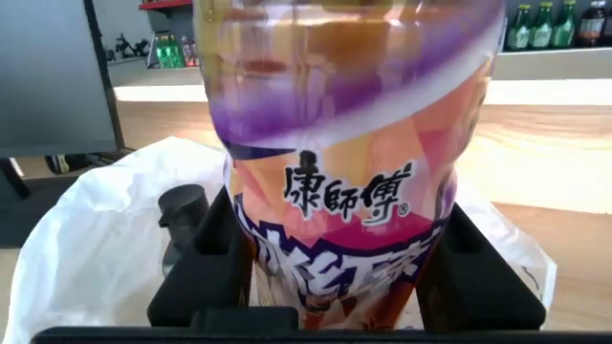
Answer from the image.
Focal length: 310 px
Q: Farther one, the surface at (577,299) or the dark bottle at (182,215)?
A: surface at (577,299)
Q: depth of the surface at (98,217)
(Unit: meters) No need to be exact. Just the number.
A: 0.22
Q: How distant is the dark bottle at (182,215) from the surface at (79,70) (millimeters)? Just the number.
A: 307
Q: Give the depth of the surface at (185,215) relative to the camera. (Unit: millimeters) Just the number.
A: 215
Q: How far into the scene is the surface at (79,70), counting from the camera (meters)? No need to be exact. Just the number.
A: 0.39
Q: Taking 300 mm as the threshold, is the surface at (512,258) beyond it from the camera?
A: no
